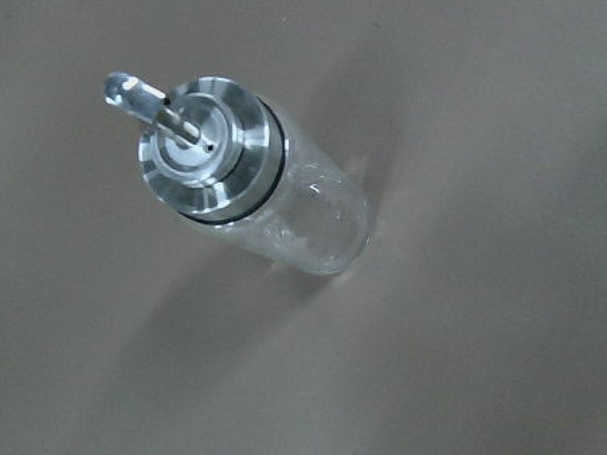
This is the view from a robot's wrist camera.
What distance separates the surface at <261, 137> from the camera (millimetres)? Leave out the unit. 218
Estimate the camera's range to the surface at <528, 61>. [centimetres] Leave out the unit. 35.8
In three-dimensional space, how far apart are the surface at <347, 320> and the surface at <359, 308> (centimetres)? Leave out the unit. 1.0
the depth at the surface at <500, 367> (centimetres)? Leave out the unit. 34.0
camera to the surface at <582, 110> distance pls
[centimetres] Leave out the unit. 34.6
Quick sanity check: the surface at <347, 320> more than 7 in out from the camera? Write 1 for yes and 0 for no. 1
